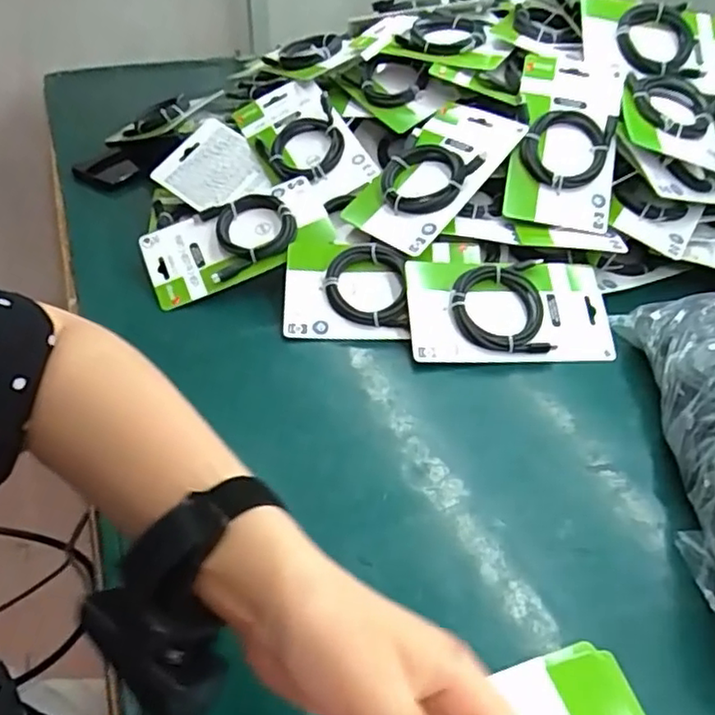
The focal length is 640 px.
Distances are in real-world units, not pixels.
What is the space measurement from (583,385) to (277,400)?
10.08 inches

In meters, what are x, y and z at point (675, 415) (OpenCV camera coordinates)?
(0.234, 0.043, 0.469)

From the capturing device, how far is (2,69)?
1.140 meters

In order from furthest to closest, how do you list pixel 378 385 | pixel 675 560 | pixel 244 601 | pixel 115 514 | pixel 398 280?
1. pixel 398 280
2. pixel 378 385
3. pixel 675 560
4. pixel 115 514
5. pixel 244 601

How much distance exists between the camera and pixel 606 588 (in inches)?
15.64

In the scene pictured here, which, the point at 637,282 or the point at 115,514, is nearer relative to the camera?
the point at 115,514

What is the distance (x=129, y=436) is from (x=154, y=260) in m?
0.323

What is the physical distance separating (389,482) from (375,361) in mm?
137

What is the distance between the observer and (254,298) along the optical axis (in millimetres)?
595

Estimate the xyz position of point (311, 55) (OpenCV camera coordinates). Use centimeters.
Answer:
(-5.2, -34.4, 72.9)

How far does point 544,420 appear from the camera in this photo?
49.6 cm

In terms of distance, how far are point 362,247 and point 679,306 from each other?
0.280 metres

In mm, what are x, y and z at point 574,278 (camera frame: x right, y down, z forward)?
(200, -73, 590)

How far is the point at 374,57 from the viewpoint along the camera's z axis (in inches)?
28.88

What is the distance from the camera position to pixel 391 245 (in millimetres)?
592

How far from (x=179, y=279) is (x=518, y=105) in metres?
0.386

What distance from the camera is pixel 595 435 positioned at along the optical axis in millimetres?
497

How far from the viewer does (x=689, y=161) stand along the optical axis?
627 millimetres

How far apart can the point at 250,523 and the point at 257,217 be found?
0.415 metres

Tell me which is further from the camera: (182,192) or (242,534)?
(182,192)

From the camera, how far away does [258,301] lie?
1.948ft

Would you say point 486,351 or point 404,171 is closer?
point 486,351

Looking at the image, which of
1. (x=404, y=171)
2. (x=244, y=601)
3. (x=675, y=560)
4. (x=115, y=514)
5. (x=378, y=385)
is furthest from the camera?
(x=404, y=171)
